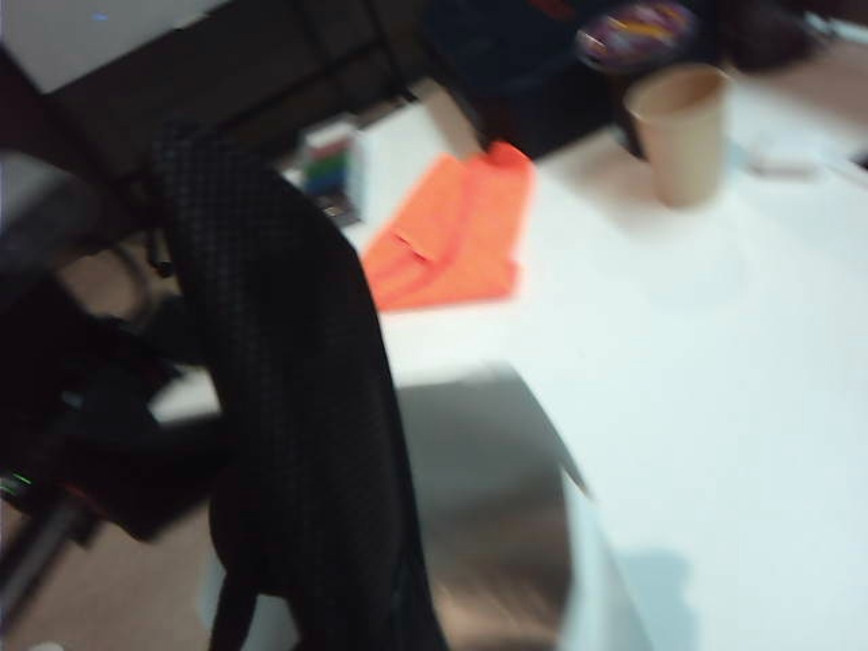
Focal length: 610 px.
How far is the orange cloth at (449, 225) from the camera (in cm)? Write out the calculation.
Real size ~ 15.6 cm
Endpoints: (378, 234), (522, 217)
Size in the image = sqrt((522 - 378)**2 + (234 - 217)**2) = 145 px
Distance = focal length * real size / size in the image = 610 * 15.6 / 145 = 65.6 cm
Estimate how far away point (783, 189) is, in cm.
52.1
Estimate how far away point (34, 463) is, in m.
0.209
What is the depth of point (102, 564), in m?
1.665
